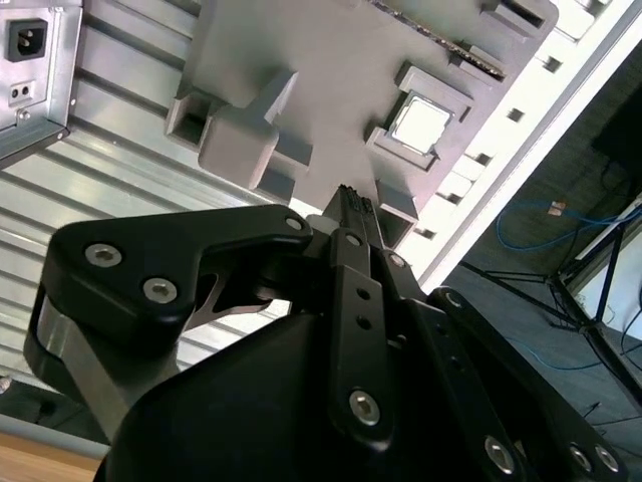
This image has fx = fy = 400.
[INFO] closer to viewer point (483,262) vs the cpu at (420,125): The cpu at (420,125).
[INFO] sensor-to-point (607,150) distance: 1.14 m.
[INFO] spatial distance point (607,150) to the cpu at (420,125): 1.15 m.
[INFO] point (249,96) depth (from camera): 0.30 m.
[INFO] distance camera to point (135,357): 0.07 m.
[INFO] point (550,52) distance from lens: 0.28 m.
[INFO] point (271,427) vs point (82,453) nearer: Point (271,427).
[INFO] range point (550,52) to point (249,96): 0.22 m.
